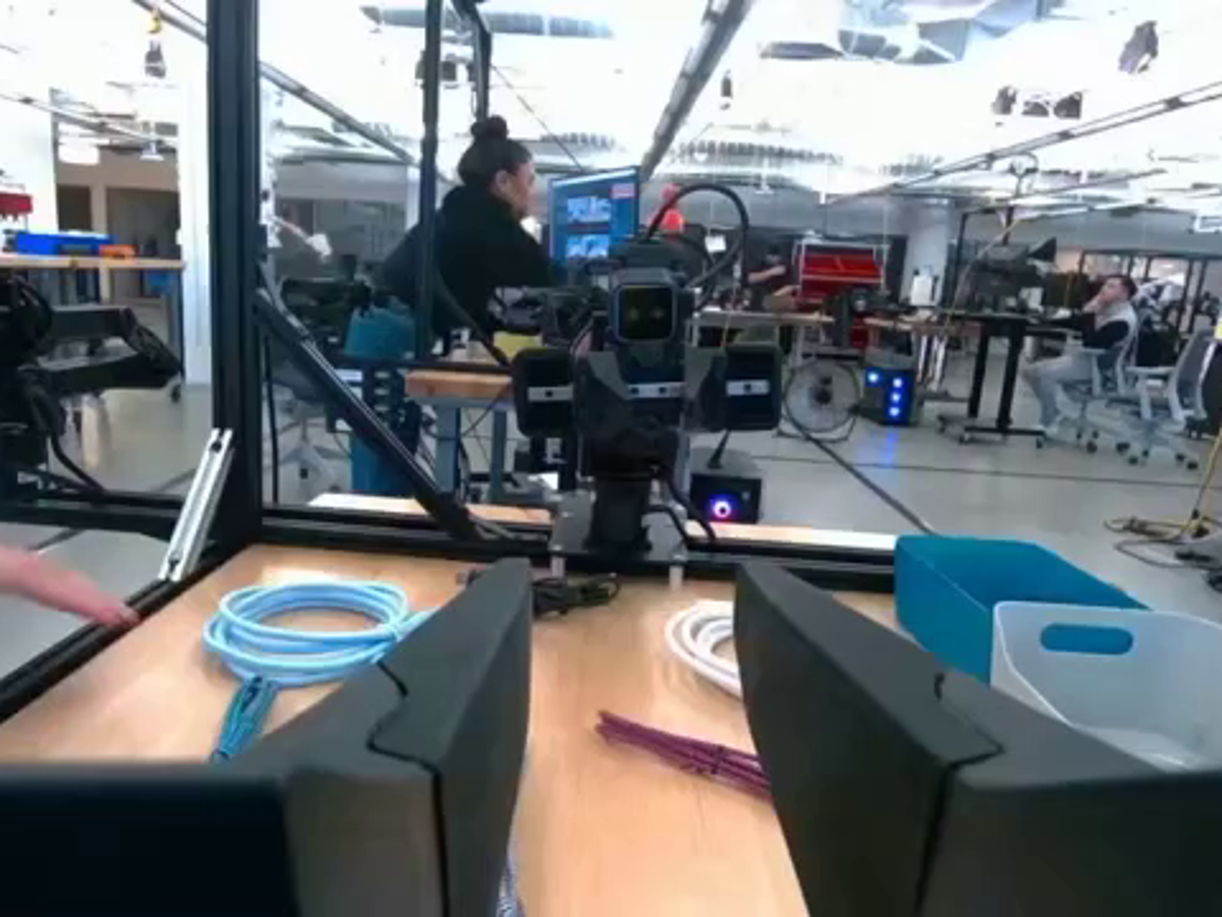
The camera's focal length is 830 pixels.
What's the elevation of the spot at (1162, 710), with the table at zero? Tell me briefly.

Measured up from the table, the spot at (1162, 710) is at 25 millimetres.

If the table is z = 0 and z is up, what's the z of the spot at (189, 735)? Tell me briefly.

Measured up from the table, the spot at (189, 735) is at 0 millimetres.

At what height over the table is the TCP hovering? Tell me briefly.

The tool tip's height over the table is 231 millimetres.

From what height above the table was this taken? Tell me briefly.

The lens's height over the table is 273 millimetres.

